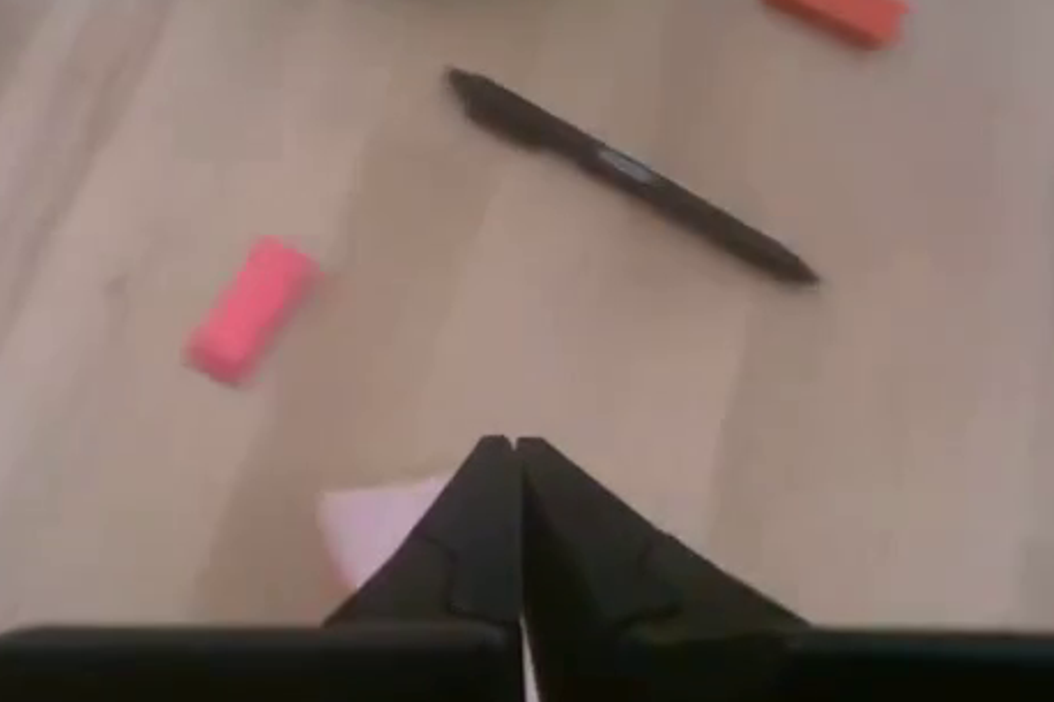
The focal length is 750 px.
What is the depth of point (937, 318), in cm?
24.5
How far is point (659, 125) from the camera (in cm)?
26.8
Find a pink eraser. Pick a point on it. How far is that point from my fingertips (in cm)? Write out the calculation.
Where the fingertips would meet: pixel (499, 480), depth ≈ 10.9 cm
Pink eraser: pixel (249, 304), depth ≈ 24.4 cm
Forward = object depth − fingertip depth = 24.4 − 10.9 = 13.5 cm
Right of the fingertips ≈ -6.8 cm
Down from the fingertips ≈ -3.4 cm
Distance = √(forward² + right² + down²) = √(13.5² + (-6.8)² + (-3.4)²) = 15.5 cm
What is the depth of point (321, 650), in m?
0.04
